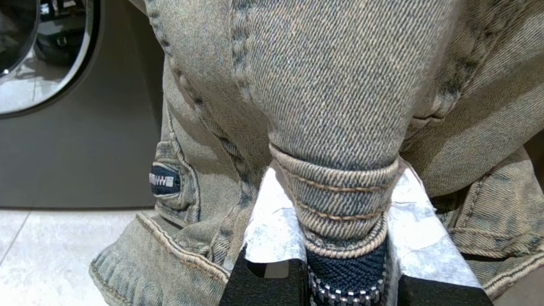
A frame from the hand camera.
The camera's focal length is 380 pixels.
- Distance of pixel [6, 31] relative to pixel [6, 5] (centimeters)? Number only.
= 4.3
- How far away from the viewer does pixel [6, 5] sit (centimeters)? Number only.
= 55.5
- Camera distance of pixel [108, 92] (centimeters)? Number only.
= 65.4
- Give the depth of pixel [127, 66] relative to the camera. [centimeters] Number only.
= 62.2
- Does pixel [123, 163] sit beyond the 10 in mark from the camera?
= yes
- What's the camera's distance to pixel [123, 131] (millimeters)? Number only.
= 718
